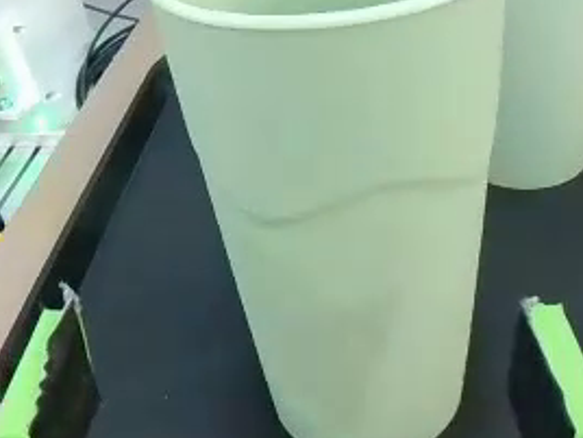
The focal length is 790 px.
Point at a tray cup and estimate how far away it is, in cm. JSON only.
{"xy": [333, 25], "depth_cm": 14.9}
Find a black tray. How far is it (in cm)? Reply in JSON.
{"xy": [188, 434], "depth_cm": 25.2}
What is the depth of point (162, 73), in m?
0.473
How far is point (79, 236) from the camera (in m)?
0.343
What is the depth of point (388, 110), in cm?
16.1
